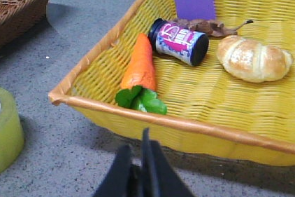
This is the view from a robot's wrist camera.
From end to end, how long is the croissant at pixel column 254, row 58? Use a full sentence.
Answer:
The length of the croissant at pixel column 254, row 58 is about 9.2 centimeters.
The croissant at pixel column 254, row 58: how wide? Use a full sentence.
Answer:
To grasp the croissant at pixel column 254, row 58, the gripper must open about 5.2 centimeters.
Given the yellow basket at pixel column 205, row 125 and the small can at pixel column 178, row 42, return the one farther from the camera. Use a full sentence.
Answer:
Measured from the camera, the farther of the yellow basket at pixel column 205, row 125 and the small can at pixel column 178, row 42 is the small can.
